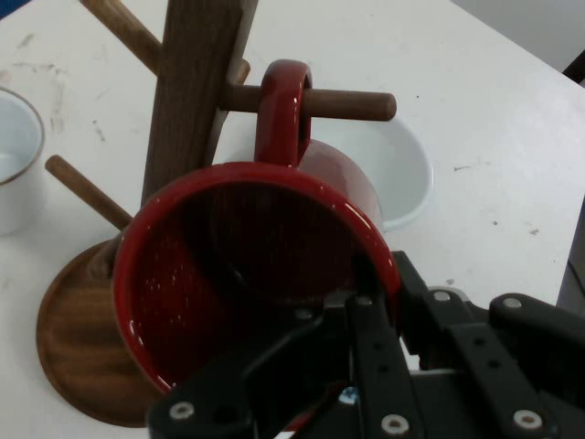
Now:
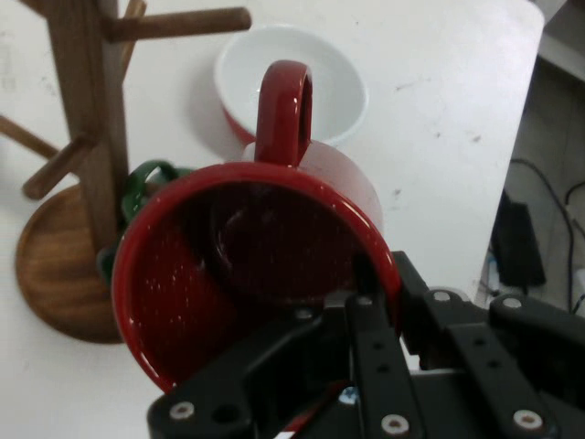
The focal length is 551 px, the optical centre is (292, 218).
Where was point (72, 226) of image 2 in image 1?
[105, 282]
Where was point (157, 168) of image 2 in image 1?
hidden
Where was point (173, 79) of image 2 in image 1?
[227, 133]
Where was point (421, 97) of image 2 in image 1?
[479, 180]
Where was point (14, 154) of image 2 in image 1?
[52, 195]
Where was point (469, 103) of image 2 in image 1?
[527, 192]
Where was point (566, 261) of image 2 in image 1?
out of view
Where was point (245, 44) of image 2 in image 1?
hidden
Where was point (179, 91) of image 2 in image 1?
[232, 146]
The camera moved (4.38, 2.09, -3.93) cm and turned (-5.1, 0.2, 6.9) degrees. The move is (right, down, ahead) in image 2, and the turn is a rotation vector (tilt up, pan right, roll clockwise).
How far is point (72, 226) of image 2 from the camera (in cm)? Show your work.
Same point in image 1: (105, 282)
Lens distortion: small
Corrected for the turn = (105, 282) rotated by (5.1, -0.2, -6.9) degrees = (110, 255)
Disparity in x = 110 - 72 = 38 px
Pixels from centre = 110 - 292 = -182 px
Depth = (focal length · move right - pixels from centre · move ahead) / disparity = (551 · 4.38 - (-182) · (-3.93)) / 38 = (2413.38 - 715.26) / 38 = 1698.12 / 38 = 44.7 cm
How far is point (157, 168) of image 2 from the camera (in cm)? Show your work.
Same point in image 1: hidden, so can't triangulate
Depth by eye ≈ 35.5 cm
